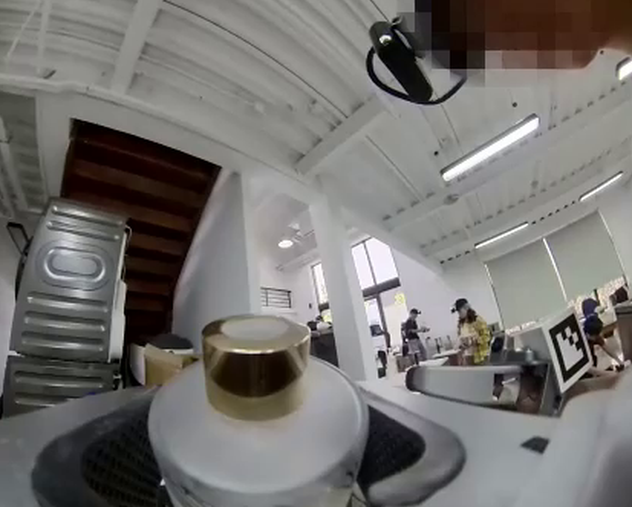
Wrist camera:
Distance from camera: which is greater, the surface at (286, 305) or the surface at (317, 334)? surface at (286, 305)
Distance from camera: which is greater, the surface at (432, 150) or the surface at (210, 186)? surface at (432, 150)
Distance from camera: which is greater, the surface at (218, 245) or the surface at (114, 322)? surface at (218, 245)
